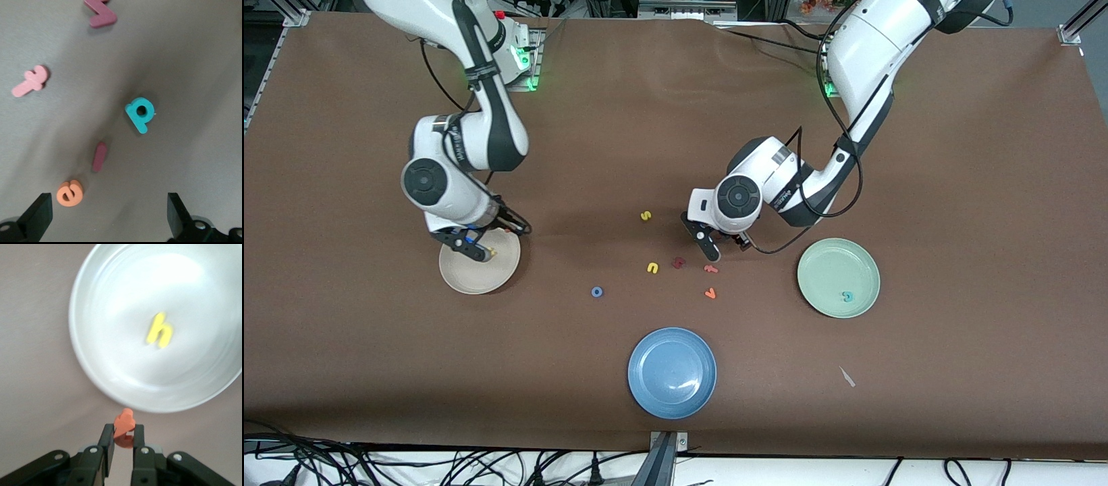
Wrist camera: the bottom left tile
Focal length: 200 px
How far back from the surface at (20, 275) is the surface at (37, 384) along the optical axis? roughly 1.2 in
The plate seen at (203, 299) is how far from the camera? roughly 8.1 in
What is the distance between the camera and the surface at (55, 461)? roughly 4.3 in
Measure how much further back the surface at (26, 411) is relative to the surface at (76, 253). roughly 1.8 in
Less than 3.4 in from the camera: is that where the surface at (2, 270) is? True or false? false
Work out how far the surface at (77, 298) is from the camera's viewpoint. roughly 7.5 in
